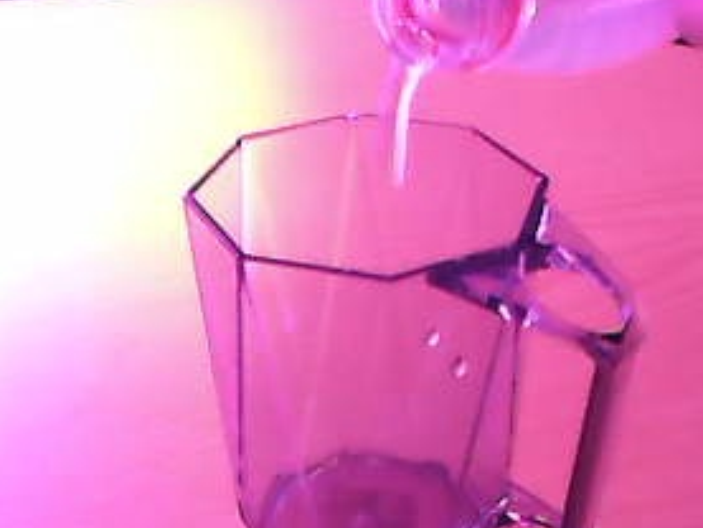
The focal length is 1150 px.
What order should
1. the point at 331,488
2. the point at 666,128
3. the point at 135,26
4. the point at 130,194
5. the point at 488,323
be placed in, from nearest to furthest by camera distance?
the point at 488,323
the point at 331,488
the point at 130,194
the point at 666,128
the point at 135,26

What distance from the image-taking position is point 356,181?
29.3 centimetres

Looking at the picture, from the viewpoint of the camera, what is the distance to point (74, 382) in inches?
14.53

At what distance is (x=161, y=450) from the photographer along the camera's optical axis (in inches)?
13.37

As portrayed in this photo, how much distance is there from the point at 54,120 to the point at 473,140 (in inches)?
12.32

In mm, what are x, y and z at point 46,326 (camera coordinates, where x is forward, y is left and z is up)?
(397, 103, -21)

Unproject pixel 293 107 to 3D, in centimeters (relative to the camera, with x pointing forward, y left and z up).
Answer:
(55.9, 2.8, 7.5)

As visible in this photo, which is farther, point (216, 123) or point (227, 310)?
point (216, 123)

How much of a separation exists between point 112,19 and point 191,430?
379 mm

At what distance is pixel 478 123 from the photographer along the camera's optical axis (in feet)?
1.78

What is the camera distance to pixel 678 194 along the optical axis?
47.9 cm

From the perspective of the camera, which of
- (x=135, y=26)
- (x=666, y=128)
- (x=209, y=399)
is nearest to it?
(x=209, y=399)

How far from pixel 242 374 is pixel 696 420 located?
160mm

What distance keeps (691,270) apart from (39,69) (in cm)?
34.8

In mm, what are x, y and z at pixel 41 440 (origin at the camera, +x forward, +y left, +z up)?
(345, 91, -52)

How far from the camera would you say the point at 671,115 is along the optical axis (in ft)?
1.80

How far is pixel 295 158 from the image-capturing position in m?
0.28

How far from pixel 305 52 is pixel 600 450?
0.41 metres

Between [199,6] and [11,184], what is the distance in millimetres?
238

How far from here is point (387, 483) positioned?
0.26 meters

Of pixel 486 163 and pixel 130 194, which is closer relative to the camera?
pixel 486 163

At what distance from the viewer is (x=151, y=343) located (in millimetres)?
387

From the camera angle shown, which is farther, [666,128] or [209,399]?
[666,128]
